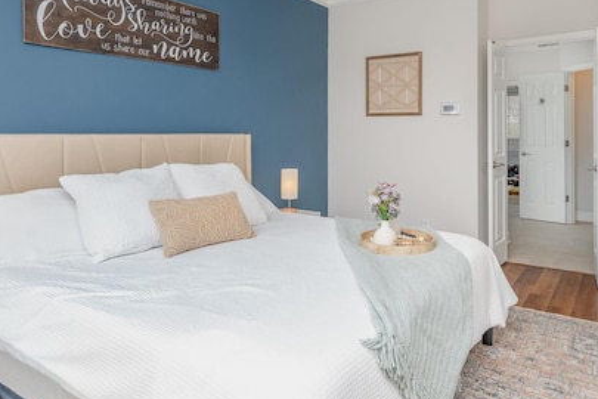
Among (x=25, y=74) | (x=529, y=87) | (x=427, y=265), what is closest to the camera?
(x=427, y=265)

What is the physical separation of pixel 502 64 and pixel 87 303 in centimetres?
427

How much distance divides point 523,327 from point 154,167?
2600 mm

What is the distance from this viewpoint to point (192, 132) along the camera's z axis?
11.6ft

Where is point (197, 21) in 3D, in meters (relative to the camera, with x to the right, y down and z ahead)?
(-0.78, -1.38, 3.40)

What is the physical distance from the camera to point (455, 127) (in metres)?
4.17

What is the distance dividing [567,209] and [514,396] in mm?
4879

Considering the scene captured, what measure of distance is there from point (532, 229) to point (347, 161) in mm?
2846

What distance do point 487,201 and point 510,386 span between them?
235 cm

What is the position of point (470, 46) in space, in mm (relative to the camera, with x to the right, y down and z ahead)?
(1605, -1431, 3985)

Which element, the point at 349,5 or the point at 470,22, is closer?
the point at 470,22

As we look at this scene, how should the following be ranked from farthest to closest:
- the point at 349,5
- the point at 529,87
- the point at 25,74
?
the point at 529,87 → the point at 349,5 → the point at 25,74

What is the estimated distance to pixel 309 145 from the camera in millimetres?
4722

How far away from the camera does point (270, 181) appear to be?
4279 mm

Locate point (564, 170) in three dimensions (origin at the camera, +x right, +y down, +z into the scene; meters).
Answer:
(3.75, -0.41, 6.09)

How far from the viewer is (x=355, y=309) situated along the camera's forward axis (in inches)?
62.7

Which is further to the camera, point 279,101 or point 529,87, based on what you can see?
point 529,87

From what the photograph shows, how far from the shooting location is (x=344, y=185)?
495 cm

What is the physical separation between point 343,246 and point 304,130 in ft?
8.33

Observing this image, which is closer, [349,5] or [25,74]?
[25,74]

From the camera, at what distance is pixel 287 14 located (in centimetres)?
427

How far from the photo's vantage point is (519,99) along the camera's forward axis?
21.3ft

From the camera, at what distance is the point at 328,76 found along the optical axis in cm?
492
